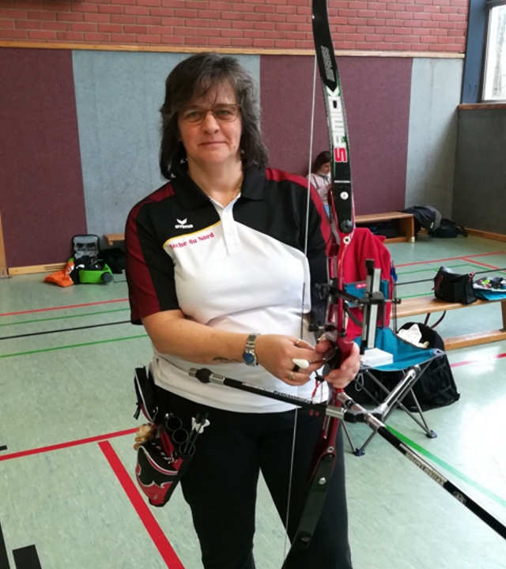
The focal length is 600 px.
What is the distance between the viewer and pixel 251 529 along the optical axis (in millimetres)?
1213

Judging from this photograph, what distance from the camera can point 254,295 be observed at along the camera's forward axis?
3.55 ft

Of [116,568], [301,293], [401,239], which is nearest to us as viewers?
[301,293]

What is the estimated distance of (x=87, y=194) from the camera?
5.58 m

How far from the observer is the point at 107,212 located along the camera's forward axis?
5703 mm

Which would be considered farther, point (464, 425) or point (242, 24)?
point (242, 24)

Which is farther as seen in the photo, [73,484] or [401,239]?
[401,239]

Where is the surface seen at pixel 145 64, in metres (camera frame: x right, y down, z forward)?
(-1.00, -2.03, 5.52)

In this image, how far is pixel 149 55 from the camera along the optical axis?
551 cm

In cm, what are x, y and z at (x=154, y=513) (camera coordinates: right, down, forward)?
(-33, 77, 201)

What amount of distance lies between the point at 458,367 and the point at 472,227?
4.25m

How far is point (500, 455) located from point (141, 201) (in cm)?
185

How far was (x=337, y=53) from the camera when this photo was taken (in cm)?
623

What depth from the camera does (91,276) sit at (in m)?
5.14

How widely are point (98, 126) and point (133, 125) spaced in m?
0.32

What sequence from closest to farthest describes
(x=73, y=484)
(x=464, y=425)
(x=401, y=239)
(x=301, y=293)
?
(x=301, y=293)
(x=73, y=484)
(x=464, y=425)
(x=401, y=239)

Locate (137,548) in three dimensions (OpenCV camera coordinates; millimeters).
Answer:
(-356, 813, 1837)

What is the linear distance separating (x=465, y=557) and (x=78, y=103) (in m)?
4.85

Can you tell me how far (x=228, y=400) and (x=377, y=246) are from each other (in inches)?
58.5

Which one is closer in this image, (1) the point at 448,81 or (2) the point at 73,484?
(2) the point at 73,484

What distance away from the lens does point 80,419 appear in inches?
105

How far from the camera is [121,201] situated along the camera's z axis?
5.75 m

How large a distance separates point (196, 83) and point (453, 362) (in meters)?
2.62
